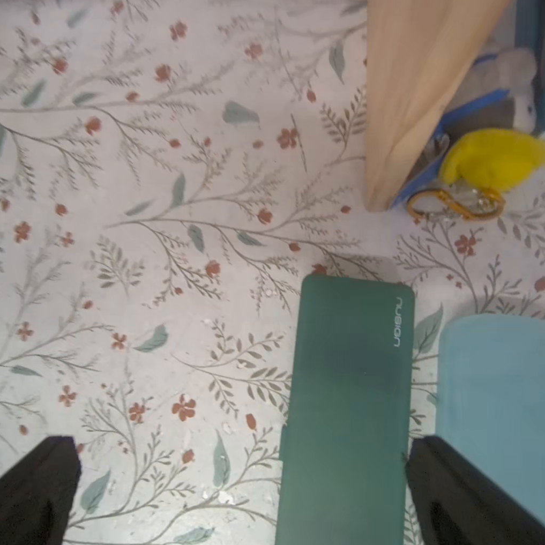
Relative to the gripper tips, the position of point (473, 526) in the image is lower.
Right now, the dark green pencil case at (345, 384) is 131 millimeters from the gripper tips.
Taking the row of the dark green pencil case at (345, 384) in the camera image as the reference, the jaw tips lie below it.
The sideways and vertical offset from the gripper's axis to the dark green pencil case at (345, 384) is 59 millimeters to the right and 70 millimeters down.
